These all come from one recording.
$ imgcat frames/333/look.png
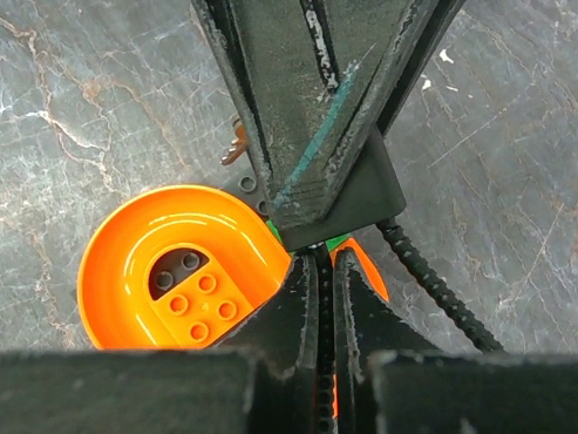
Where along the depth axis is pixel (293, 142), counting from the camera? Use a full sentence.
The scene depth at pixel (293, 142) is 4.7 in.
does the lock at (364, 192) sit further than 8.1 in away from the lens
Nope
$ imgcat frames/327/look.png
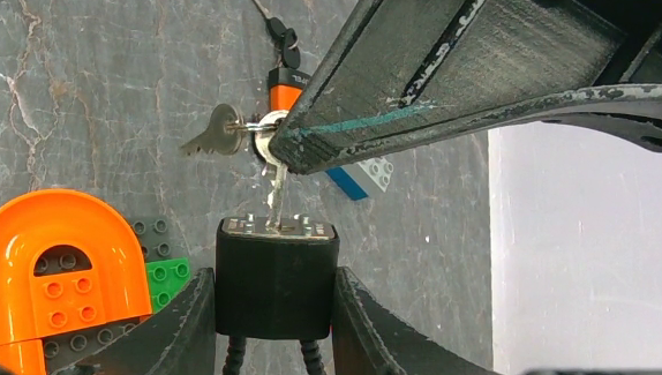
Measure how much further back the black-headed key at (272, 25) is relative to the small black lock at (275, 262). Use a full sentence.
The difference in camera distance, the black-headed key at (272, 25) minus the small black lock at (275, 262), is 13.0 in.
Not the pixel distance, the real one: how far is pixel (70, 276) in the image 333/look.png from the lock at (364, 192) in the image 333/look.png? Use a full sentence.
The distance of pixel (70, 276) in the image 333/look.png from the lock at (364, 192) in the image 333/look.png is about 7.9 in.
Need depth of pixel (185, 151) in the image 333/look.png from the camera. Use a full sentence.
Pixel (185, 151) in the image 333/look.png appears at a camera distance of 11.4 in.
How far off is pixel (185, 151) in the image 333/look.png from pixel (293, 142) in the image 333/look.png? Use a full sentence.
Pixel (185, 151) in the image 333/look.png lies at a distance from pixel (293, 142) in the image 333/look.png of about 7.1 in.
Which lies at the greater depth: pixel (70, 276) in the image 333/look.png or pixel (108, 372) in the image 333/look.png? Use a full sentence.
Of the two, pixel (70, 276) in the image 333/look.png and pixel (108, 372) in the image 333/look.png, the farther is pixel (70, 276) in the image 333/look.png.
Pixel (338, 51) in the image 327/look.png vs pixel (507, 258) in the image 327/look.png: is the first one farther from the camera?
Nope
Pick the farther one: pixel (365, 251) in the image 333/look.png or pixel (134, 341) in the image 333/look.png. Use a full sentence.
Of the two, pixel (365, 251) in the image 333/look.png and pixel (134, 341) in the image 333/look.png, the farther is pixel (365, 251) in the image 333/look.png.
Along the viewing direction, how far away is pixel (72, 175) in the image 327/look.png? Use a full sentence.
Relative to the camera, pixel (72, 175) in the image 327/look.png sits at a depth of 11.8 in.
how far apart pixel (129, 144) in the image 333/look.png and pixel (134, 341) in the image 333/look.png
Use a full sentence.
The estimated distance from pixel (134, 341) in the image 333/look.png to pixel (129, 144) in the image 333/look.png is 4.2 in.
